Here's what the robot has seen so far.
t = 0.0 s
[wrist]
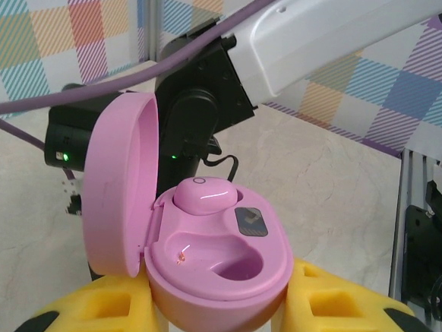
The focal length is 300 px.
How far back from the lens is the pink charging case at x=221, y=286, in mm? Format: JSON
{"answer_mm": 67}
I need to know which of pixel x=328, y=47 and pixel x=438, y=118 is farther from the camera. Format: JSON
{"answer": "pixel x=438, y=118"}
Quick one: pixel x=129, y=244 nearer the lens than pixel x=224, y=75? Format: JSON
{"answer": true}
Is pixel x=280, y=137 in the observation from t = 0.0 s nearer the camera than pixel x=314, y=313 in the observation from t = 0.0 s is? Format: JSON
{"answer": false}
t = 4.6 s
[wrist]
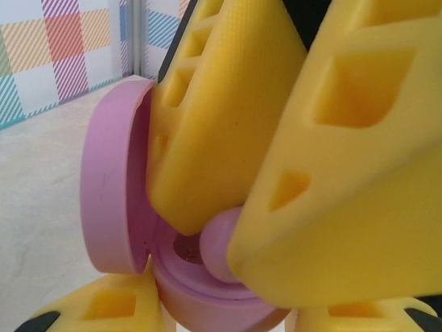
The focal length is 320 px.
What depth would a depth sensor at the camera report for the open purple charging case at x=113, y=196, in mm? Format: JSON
{"answer_mm": 52}
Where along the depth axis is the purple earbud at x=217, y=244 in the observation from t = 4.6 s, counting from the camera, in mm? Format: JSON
{"answer_mm": 62}
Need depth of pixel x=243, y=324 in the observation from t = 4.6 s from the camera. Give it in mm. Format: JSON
{"answer_mm": 66}
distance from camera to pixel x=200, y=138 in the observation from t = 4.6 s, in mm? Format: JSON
{"answer_mm": 65}
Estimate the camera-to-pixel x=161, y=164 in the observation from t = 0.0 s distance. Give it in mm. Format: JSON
{"answer_mm": 244}
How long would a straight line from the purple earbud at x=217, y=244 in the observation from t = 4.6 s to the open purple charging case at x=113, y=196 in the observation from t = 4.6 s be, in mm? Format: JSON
{"answer_mm": 22}
